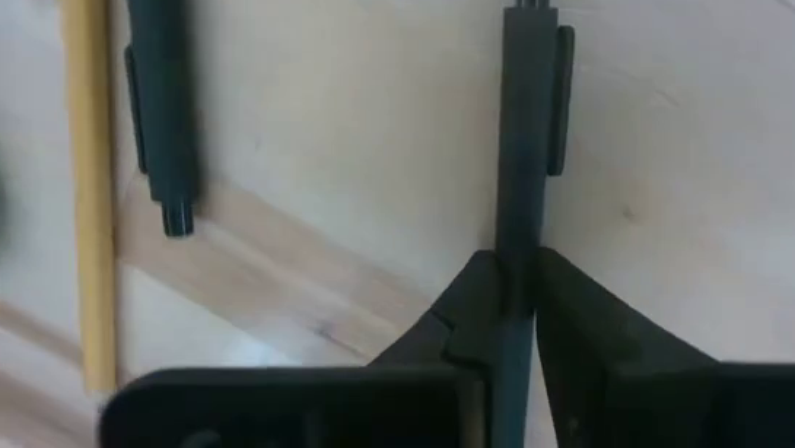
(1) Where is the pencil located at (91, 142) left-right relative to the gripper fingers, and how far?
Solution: Left by 82 millimeters
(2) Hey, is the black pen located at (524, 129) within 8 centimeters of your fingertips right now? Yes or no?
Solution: Yes
